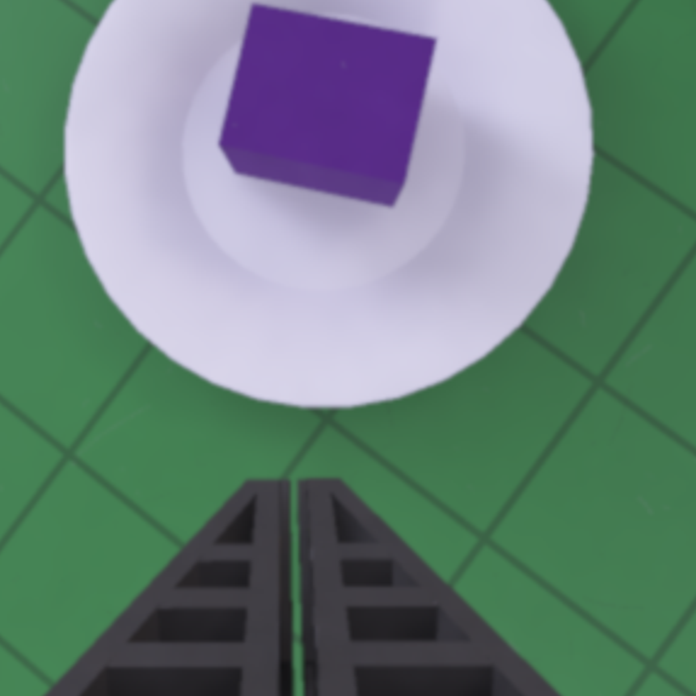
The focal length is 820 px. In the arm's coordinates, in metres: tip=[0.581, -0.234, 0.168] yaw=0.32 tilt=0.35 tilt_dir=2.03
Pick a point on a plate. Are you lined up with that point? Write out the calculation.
Plate: at (311, 255)
Going straight down, the gripper lands at: (312, 410)
Error right in the image ≈ 0.001 m
Error up in the image ≈ 0.047 m
Image right, in the arm's axes = (cos(yaw), sin(yaw)) = (cos(0.32), sin(0.32)) = (0.949, 0.315)
Image up, in the arm's axes = (-sin(yaw), cos(yaw)) = (-0.315, 0.949)
Move = error right · image right + error up · image up = 0.001 · (0.949, 0.315) + 0.047 · (-0.315, 0.949) = (-0.014, 0.045) m
Target = tip + move = (0.581, -0.234) + (-0.014, 0.045) = (0.567, -0.189) m
Length of the move = √((-0.014)² + 0.045²) = 0.047 m
Lined up (within 0.02 m)? 0.047 ≥ 0.02, so no
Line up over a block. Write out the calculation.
Block: at (326, 103)
Going straight down, the gripper lands at: (312, 410)
Error right in the image ≈ 0.006 m
Error up in the image ≈ 0.084 m
Image right, in the arm's axes = (cos(yaw), sin(yaw)) = (cos(0.32), sin(0.32)) = (0.949, 0.315)
Image up, in the arm's axes = (-sin(yaw), cos(yaw)) = (-0.315, 0.949)
Move = error right · image right + error up · image up = 0.006 · (0.949, 0.315) + 0.084 · (-0.315, 0.949) = (-0.021, 0.082) m
Target = tip + move = (0.581, -0.234) + (-0.021, 0.082) = (0.560, -0.152) m
Length of the move = √((-0.021)² + 0.082²) = 0.085 m
Lined up before the move (within 0.02 m)? 0.085 ≥ 0.02, so no
